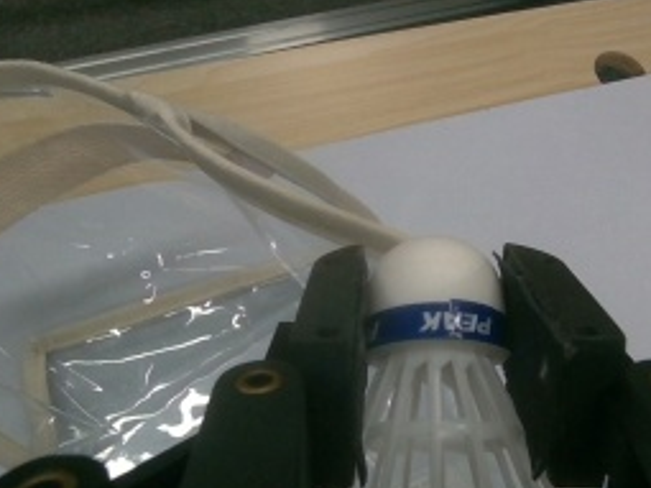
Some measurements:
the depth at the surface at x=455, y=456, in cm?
~8.1cm
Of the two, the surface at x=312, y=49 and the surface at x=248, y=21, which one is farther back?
The surface at x=248, y=21
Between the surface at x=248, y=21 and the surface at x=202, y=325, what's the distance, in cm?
~113.7cm
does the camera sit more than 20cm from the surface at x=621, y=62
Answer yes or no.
Yes
